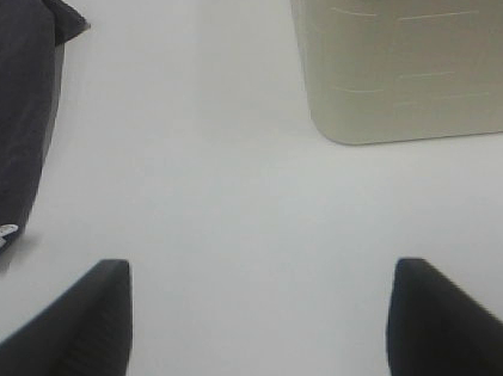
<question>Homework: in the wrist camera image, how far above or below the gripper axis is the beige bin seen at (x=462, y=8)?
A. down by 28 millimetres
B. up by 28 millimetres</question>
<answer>B.</answer>
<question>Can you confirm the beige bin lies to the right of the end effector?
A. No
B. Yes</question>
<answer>B.</answer>
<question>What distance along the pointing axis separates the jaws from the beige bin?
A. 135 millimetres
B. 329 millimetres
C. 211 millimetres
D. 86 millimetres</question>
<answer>C.</answer>
